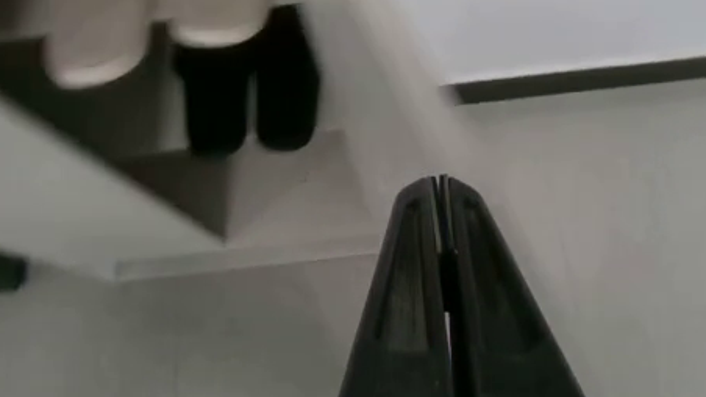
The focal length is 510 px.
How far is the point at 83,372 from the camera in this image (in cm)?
106.0

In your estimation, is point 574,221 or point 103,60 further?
point 574,221

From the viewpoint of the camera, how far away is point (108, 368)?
106.1cm

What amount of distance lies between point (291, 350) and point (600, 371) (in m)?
0.612

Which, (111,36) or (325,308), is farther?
(325,308)

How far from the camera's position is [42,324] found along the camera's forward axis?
1.083 m

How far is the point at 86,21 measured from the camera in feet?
1.513

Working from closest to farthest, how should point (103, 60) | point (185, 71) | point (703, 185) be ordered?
point (103, 60)
point (185, 71)
point (703, 185)

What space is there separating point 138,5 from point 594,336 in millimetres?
932

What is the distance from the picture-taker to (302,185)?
0.979 metres

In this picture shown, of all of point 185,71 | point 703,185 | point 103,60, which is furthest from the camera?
point 703,185

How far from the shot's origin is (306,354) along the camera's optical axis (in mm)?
1038

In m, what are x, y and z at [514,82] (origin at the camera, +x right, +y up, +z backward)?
(0.357, 0.257, -1.114)

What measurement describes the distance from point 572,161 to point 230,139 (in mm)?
729

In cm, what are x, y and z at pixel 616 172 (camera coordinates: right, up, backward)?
(56.0, 5.6, -104.5)

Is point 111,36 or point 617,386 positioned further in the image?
point 617,386

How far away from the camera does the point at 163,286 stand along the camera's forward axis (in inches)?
43.00

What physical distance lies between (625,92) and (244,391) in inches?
40.25

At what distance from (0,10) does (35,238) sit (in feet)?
1.231

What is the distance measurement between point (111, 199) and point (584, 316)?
0.851 metres

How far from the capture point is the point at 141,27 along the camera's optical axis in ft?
1.508

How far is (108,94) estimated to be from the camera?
0.758m

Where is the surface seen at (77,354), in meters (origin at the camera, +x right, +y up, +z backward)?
(-0.549, -0.313, -1.068)
